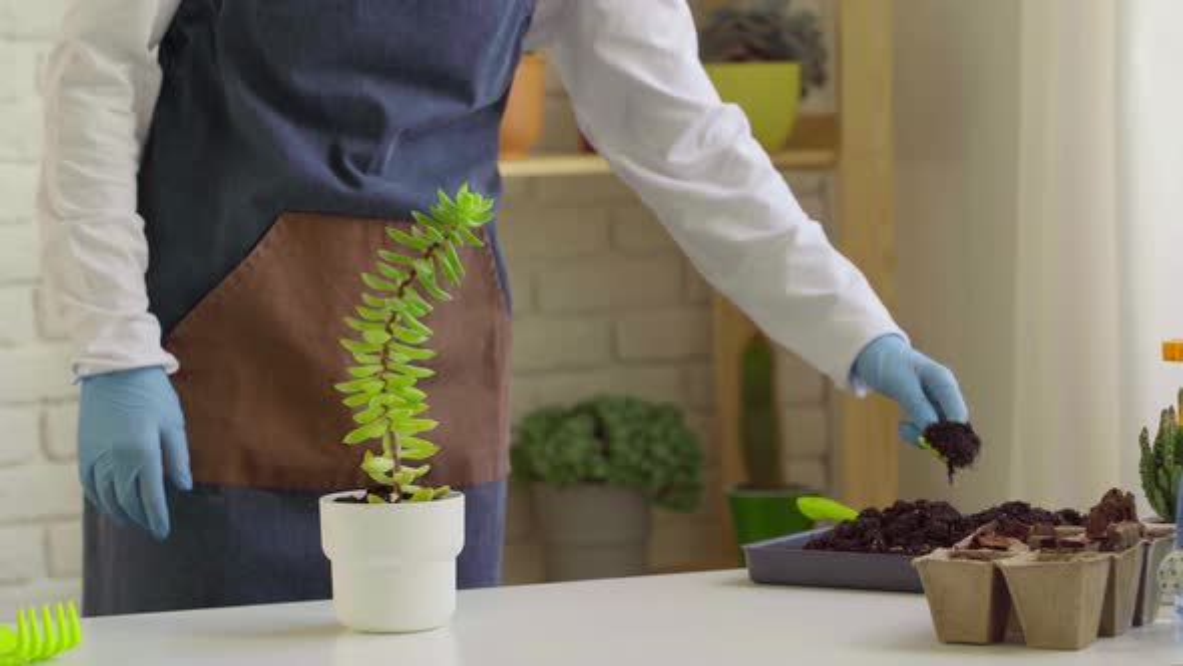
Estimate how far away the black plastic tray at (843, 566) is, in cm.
221.3
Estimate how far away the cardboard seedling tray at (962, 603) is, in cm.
195.7
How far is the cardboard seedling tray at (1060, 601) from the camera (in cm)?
193.3
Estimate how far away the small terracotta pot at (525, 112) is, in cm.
377.1
